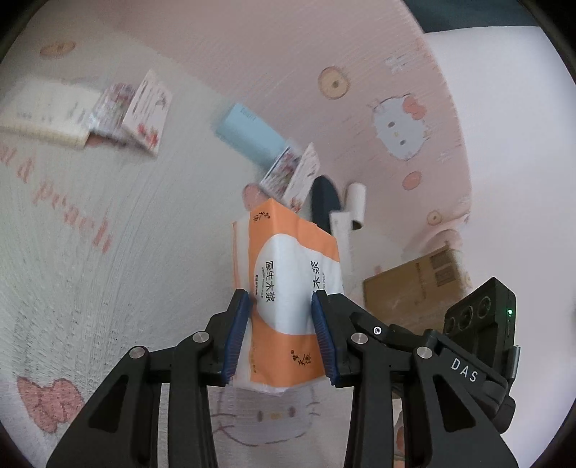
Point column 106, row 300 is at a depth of four inches.
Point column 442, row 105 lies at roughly fourteen inches from the camera.
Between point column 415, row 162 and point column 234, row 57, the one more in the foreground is point column 234, row 57.
